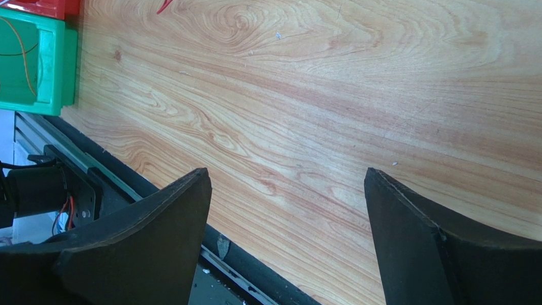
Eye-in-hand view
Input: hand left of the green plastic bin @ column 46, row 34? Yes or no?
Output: no
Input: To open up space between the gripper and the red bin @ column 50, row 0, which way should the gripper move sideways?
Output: right
